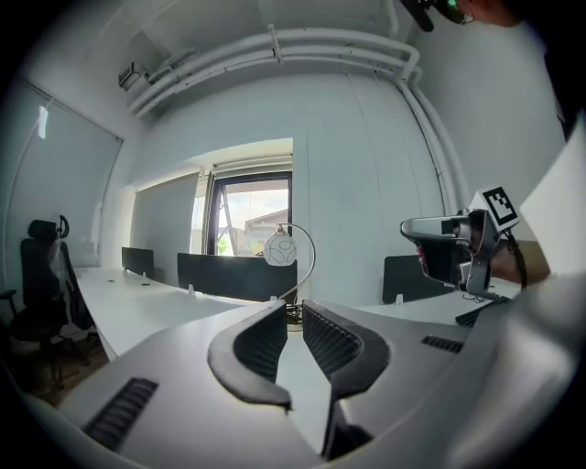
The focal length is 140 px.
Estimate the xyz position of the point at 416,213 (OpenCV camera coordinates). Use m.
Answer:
(0.787, -0.128, 0.714)

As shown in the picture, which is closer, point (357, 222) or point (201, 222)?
point (357, 222)

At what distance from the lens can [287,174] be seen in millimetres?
1059

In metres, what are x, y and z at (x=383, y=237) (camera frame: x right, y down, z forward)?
(0.516, 0.023, 0.716)

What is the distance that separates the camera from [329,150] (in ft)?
2.576

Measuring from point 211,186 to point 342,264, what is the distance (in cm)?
117.1

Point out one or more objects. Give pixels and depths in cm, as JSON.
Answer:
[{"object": "lamp", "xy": [280, 250], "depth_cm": 47.0}]

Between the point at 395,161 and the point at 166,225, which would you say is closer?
the point at 395,161

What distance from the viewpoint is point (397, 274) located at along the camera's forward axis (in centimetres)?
57.3

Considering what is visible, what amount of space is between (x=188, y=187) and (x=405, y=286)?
1.696 metres

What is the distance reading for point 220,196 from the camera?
1132 millimetres

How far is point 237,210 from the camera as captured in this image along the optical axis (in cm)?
110.9

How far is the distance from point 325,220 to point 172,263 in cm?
126.9

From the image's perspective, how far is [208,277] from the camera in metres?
0.687

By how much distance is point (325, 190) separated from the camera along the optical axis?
0.763m

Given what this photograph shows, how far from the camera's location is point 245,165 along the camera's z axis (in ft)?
3.288

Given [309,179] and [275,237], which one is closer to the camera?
[275,237]

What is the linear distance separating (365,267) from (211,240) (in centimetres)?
115.0
